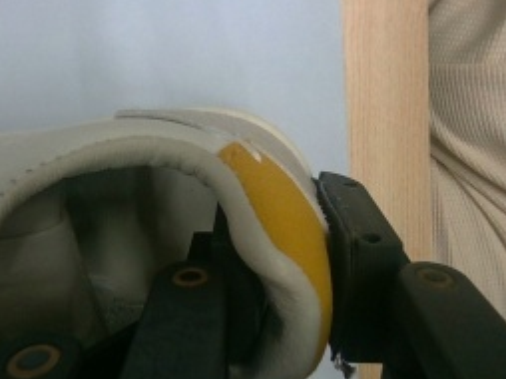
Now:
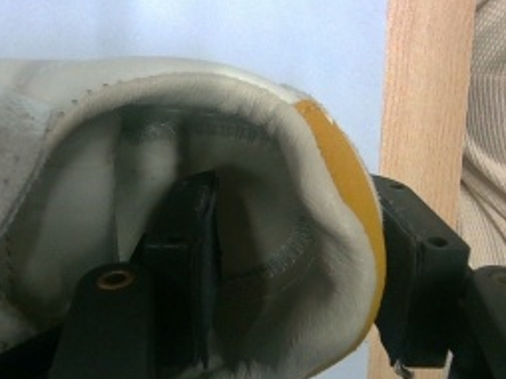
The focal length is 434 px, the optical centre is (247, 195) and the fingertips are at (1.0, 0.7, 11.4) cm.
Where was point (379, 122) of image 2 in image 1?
[346, 120]
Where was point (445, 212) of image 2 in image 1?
[417, 196]
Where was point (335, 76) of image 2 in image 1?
[298, 86]
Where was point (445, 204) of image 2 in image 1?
[417, 186]
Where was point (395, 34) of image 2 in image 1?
[354, 37]
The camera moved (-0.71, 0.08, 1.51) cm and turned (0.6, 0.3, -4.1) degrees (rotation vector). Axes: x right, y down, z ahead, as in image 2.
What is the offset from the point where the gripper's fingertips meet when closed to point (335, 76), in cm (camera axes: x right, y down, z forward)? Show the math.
Same point in image 1: (298, 86)
Lens distortion: small
Corrected for the turn = (298, 86) rotated by (-0.6, -0.3, 4.1) degrees = (303, 95)
Disparity in x = 303 - 335 = -32 px
Pixels from centre = 303 - 247 = 56 px
Depth = (focal length * move right - pixels from centre * move ahead) / disparity = (434 * (-0.71) - 56 * 1.51) / (-32) = (-308.14 - 84.56) / (-32) = -392.7 / (-32) = 12.3 cm
Right of the camera = (x - centre x) * depth / focal length = (335 - 247) * 12.3 / 434 = 2.5 cm
Down from the camera = (y - centre y) * depth / focal length = (76 - 195) * 12.3 / 434 = -3.4 cm
Offset = (right, down, depth) - fingertips = (2.5, -3.4, 12.3) - (1.0, 0.7, 11.4) = (1.5, -4.1, 0.9) cm
Between the fingers? no
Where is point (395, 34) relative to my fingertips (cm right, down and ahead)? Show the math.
Same point in image 1: (354, 37)
Lens distortion: small
Corrected for the turn = (354, 37) rotated by (-0.6, -0.3, 4.1) degrees = (362, 50)
Disparity in x = 362 - 395 = -33 px
Pixels from centre = 362 - 247 = 115 px
Depth = (focal length * move right - pixels from centre * move ahead) / disparity = (434 * (-0.71) - 115 * 1.51) / (-33) = (-308.14 - 173.65) / (-33) = -481.79 / (-33) = 14.6 cm
Right of the camera = (x - centre x) * depth / focal length = (395 - 247) * 14.6 / 434 = 5.0 cm
Down from the camera = (y - centre y) * depth / focal length = (34 - 195) * 14.6 / 434 = -5.4 cm
Offset = (right, down, depth) - fingertips = (5.0, -5.4, 14.6) - (1.0, 0.7, 11.4) = (4.0, -6.1, 3.2) cm
Between the fingers? no
